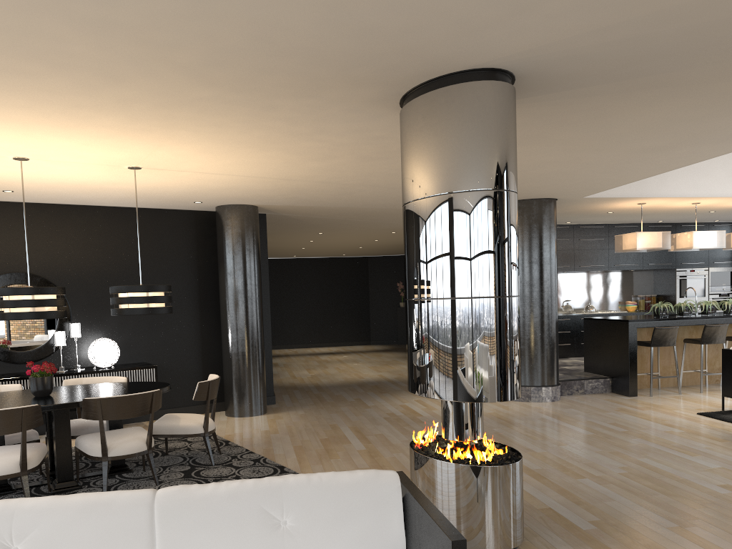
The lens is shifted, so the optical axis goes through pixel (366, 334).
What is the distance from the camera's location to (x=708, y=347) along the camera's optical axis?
31.5 feet

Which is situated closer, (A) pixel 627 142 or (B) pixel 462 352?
(B) pixel 462 352

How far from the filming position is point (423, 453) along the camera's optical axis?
12.9ft

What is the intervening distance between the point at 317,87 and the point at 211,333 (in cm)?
542

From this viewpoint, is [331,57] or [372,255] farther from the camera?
[372,255]

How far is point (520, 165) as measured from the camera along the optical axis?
242 inches

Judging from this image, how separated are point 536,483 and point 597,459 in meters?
0.97

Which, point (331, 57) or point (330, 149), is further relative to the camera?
point (330, 149)

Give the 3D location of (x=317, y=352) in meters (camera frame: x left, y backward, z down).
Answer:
(1.35, -17.46, 0.49)

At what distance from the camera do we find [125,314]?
18.0 ft

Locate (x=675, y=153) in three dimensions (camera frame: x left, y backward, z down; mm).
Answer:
(-2862, -5829, -1678)

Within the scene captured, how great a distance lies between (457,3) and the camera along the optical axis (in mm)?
2664

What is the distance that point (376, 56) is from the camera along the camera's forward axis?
3220 millimetres

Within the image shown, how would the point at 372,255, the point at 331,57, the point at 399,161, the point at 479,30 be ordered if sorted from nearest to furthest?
the point at 479,30 → the point at 331,57 → the point at 399,161 → the point at 372,255

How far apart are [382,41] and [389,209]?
19.7ft

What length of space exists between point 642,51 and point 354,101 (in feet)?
5.44

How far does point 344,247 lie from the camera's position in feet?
51.5

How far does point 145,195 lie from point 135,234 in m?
1.00

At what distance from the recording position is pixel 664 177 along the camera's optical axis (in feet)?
28.5

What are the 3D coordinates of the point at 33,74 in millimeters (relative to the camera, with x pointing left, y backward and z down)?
(1747, -3320, -1369)

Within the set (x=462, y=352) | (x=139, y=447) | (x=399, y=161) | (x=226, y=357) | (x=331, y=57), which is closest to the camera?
(x=331, y=57)

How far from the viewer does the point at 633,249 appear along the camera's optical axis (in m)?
9.03

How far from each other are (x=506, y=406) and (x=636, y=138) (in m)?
4.08
